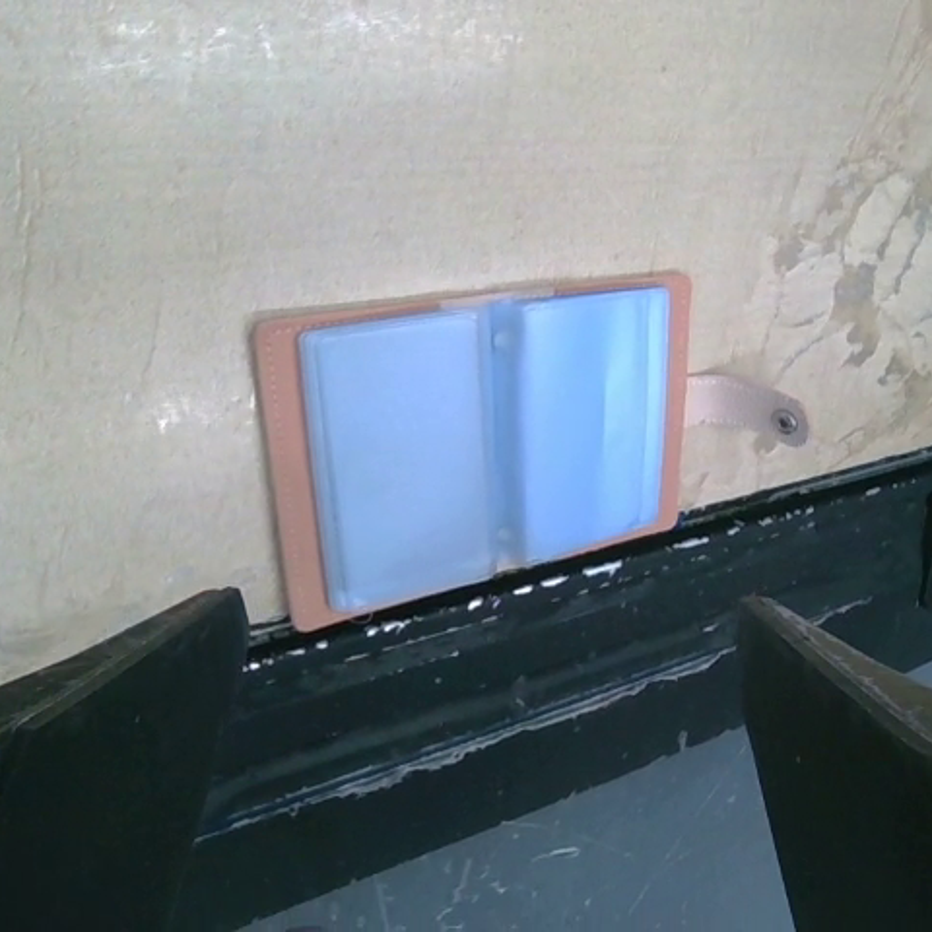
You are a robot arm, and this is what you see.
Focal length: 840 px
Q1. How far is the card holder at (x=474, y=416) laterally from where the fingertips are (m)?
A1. left 0.011

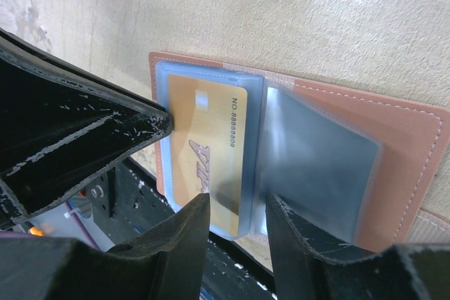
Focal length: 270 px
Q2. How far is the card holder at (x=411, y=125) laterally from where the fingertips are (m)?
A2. right 0.065

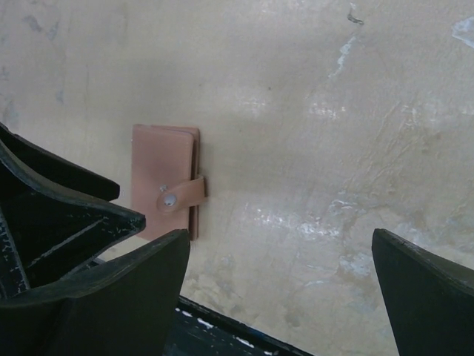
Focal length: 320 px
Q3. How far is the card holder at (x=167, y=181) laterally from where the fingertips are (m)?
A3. left 0.099

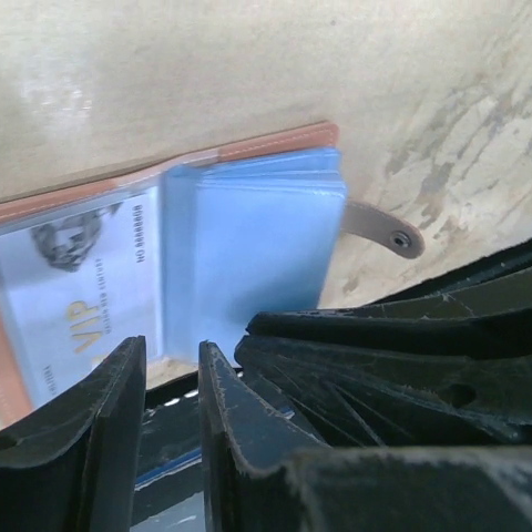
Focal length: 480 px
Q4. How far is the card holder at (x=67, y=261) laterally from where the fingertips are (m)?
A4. left 0.036

